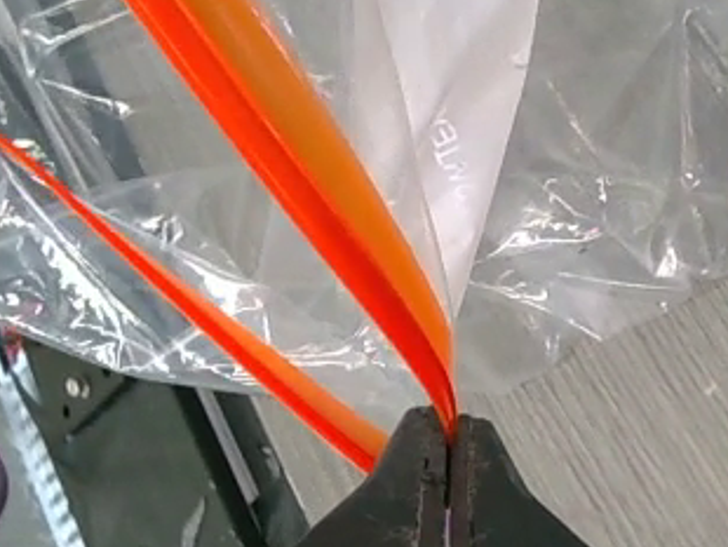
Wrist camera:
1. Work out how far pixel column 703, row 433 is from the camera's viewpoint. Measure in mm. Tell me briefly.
The distance between the lens and pixel column 703, row 433 is 259 millimeters.
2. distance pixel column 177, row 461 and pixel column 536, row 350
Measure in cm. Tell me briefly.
As the crow flies, pixel column 177, row 461 to pixel column 536, row 350 is 19.5 centimeters.
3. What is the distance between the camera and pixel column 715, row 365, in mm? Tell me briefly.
The estimated depth of pixel column 715, row 365 from the camera is 257 millimeters.
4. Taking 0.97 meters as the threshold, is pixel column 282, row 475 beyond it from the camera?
No
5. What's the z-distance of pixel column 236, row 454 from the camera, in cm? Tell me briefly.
The estimated depth of pixel column 236, row 454 from the camera is 41.6 centimeters.
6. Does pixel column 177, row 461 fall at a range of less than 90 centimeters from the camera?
Yes
